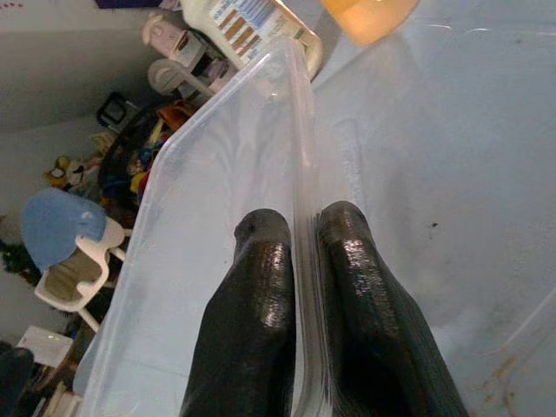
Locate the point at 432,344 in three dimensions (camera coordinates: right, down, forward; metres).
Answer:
(0.027, 0.024, 0.061)

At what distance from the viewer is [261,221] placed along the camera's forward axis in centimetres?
8.7

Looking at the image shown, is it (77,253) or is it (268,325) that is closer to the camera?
(268,325)

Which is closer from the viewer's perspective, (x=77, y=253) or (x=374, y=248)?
(x=374, y=248)

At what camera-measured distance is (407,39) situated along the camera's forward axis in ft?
0.835

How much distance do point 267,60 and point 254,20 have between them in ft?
0.110

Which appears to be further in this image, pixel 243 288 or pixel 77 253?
pixel 77 253

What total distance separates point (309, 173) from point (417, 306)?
53 mm

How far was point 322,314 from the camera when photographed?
0.260 feet

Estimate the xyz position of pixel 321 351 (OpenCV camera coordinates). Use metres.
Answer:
(0.010, 0.032, 0.077)

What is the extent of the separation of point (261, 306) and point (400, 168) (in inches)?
5.96

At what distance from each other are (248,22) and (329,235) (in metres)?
0.202

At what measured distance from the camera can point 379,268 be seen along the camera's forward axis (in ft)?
0.223

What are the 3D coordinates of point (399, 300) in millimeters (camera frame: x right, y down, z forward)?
(22, 17, 63)

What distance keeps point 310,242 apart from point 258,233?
0.058 ft

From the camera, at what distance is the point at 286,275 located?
0.220ft

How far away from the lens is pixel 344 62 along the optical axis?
0.305 meters

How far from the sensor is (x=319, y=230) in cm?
9.0

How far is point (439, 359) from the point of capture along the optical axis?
0.059 metres

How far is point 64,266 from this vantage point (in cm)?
116.6

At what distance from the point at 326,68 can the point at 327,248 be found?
0.937ft
